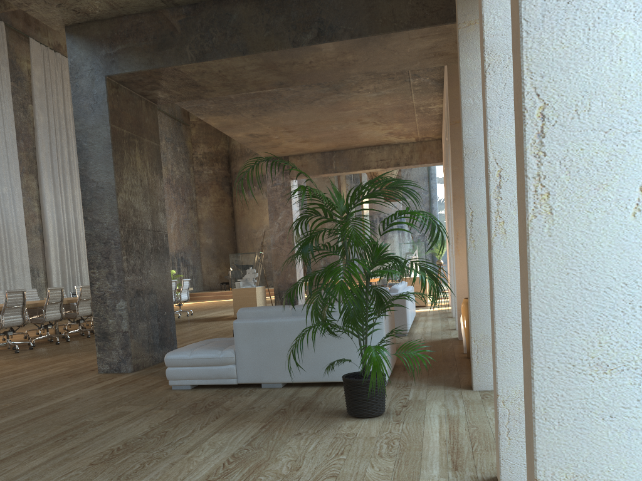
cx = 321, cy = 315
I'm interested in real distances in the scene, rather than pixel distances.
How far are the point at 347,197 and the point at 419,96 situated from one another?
657 centimetres

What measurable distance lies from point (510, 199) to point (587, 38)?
1007 mm

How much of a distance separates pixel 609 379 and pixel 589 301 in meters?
0.21

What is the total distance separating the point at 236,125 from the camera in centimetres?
1043

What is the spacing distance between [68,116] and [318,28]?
1588 centimetres

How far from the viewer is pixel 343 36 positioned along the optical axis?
5.42 meters

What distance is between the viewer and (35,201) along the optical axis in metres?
17.0

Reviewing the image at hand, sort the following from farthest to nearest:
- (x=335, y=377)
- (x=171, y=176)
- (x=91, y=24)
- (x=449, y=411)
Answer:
(x=171, y=176) → (x=91, y=24) → (x=335, y=377) → (x=449, y=411)

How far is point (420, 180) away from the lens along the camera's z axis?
1908cm

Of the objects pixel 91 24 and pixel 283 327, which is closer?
pixel 283 327

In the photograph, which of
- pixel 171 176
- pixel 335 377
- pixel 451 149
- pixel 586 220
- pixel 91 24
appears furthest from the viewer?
pixel 171 176

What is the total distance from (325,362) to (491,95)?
289cm

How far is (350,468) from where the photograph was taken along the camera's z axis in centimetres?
281

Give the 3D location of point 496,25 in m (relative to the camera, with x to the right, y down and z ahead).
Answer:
(0.73, -1.20, 2.27)

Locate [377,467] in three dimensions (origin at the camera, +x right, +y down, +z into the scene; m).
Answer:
(0.28, 0.77, 2.79)

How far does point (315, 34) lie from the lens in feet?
18.0

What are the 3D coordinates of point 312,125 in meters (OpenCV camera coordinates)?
(-0.17, -3.71, 10.77)

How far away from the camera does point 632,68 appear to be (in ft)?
4.36

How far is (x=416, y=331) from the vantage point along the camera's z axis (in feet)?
27.7

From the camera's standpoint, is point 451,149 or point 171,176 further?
point 171,176

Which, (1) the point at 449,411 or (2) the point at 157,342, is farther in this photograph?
(2) the point at 157,342

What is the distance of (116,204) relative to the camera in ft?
20.0

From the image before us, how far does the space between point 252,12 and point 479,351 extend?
4076mm
